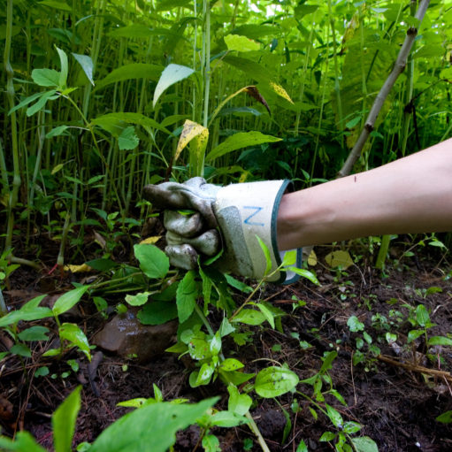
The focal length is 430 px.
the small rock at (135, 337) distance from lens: 0.511 m.
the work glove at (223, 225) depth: 0.516 m.
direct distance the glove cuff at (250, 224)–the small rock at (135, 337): 0.194 m.
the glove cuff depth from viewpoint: 0.501 m.
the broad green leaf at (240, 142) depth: 0.501 m.
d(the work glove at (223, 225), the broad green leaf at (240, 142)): 0.100 m.
